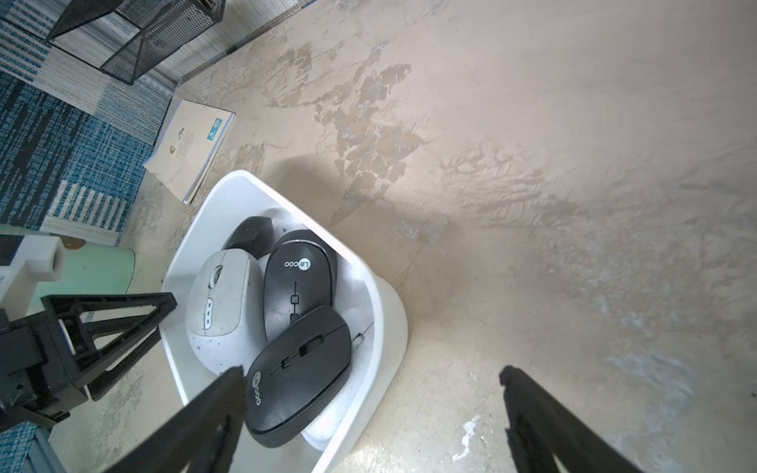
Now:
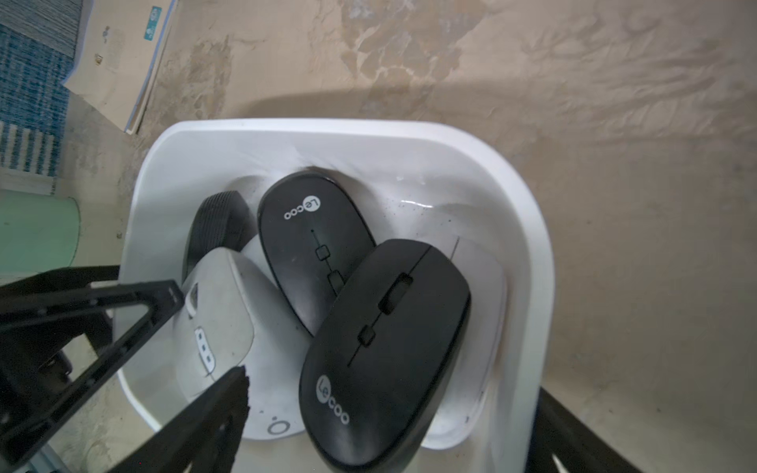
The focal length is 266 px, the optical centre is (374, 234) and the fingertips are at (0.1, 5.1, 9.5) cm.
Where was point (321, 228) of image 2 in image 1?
[301, 283]
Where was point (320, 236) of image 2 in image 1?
[298, 288]
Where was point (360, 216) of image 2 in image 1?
[330, 282]
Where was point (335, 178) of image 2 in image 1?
[326, 250]
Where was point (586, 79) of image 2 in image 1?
[474, 187]
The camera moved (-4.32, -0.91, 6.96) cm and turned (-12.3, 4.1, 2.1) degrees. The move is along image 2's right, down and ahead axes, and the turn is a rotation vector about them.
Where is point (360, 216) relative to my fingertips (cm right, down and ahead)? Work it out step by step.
Same point in image 1: (330, 282)
Lens distortion: small
Corrected for the turn = (330, 282) rotated by (12.3, -4.1, -2.1) degrees = (312, 227)
Disparity in x = 312 - 360 = -48 px
Pixels from centre = 312 - 374 = -62 px
Depth = (focal length · move right - pixels from centre · move ahead) / disparity = (266 · (-4.32) - (-62) · 6.96) / (-48) = (-1149.12 - (-431.52)) / (-48) = -717.6 / (-48) = 15.0 cm
Right of the camera = (x - centre x) · depth / focal length = (360 - 374) · 15.0 / 266 = -0.8 cm
Down from the camera = (y - centre y) · depth / focal length = (216 - 234) · 15.0 / 266 = -1.0 cm
Offset = (right, down, depth) - fingertips = (-0.8, -1.0, 15.0) - (0.1, 5.1, 9.5) = (-0.9, -6.1, 5.5) cm
Would the fingertips close on that exact spot? no
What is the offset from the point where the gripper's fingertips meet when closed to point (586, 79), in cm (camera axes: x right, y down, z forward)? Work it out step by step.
Same point in image 1: (474, 187)
Lens distortion: small
Corrected for the turn = (474, 187) rotated by (12.3, -4.1, -2.1) degrees = (456, 123)
Disparity in x = 456 - 586 = -130 px
Pixels from centre = 456 - 374 = 82 px
Depth = (focal length · move right - pixels from centre · move ahead) / disparity = (266 · (-4.32) - 82 · 6.96) / (-130) = (-1149.12 - 570.72) / (-130) = -1719.84 / (-130) = 13.2 cm
Right of the camera ≈ 10.6 cm
Down from the camera ≈ -7.2 cm
Offset = (right, down, depth) - fingertips = (10.6, -7.2, 13.2) - (0.1, 5.1, 9.5) = (10.5, -12.3, 3.7) cm
Would the fingertips close on that exact spot? no
